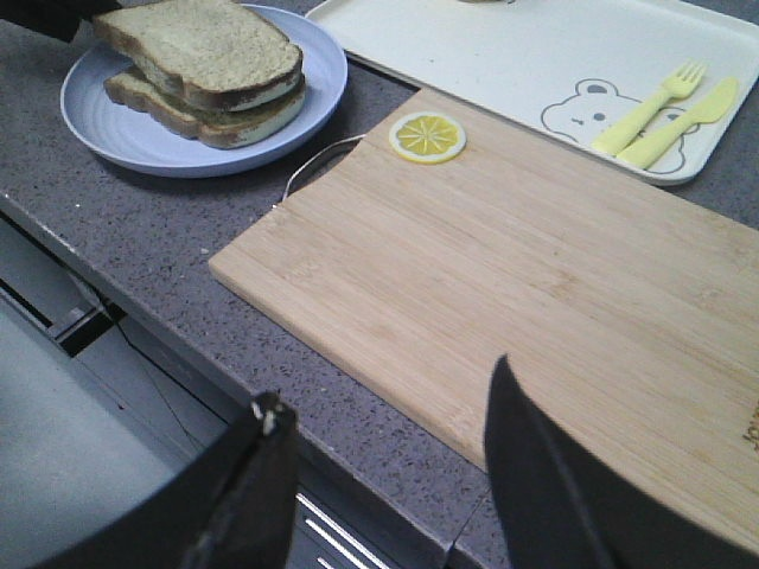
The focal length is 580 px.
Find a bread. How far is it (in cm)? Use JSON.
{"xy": [211, 53], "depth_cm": 44.2}
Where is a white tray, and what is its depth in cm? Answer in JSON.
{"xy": [557, 65], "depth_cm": 52.9}
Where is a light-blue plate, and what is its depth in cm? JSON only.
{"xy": [120, 133], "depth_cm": 46.7}
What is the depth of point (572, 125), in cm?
47.4
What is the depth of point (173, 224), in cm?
41.1
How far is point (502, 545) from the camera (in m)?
0.10
